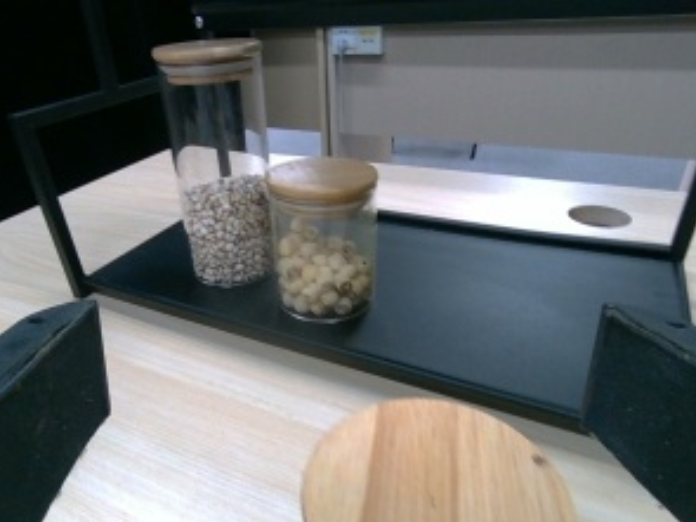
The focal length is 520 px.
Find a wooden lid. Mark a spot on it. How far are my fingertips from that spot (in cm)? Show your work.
Where the fingertips would meet: at (335, 313), depth: about 11.2 cm
Wooden lid: at (440, 485), depth: about 16.1 cm
Forward = object depth - fingertip depth = 16.1 - 11.2 = 4.9 cm
Right of the fingertips: about 3.7 cm
Down from the fingertips: about 5.7 cm
Total distance = sqrt(forward^2 + right^2 + down^2) = sqrt(4.9^2 + 3.7^2 + 5.7^2) = 8.4 cm
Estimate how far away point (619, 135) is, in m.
1.628
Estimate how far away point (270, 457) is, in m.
0.270
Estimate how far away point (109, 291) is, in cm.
41.5
